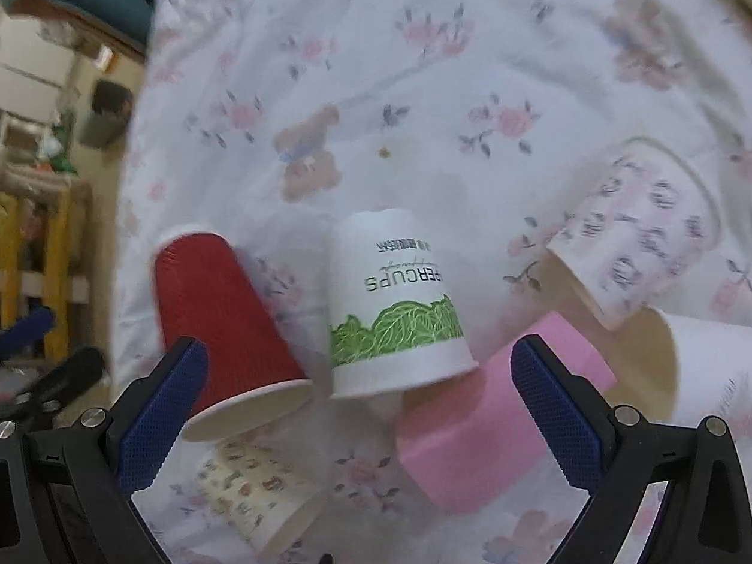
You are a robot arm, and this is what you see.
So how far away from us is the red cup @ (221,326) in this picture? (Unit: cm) 18.7cm
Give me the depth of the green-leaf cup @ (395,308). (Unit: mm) 150mm
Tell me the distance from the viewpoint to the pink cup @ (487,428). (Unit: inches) 5.2in
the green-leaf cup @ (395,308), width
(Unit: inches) 2.2in
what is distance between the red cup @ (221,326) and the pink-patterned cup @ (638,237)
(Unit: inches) 8.1in
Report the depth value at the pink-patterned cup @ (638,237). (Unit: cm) 11.6cm
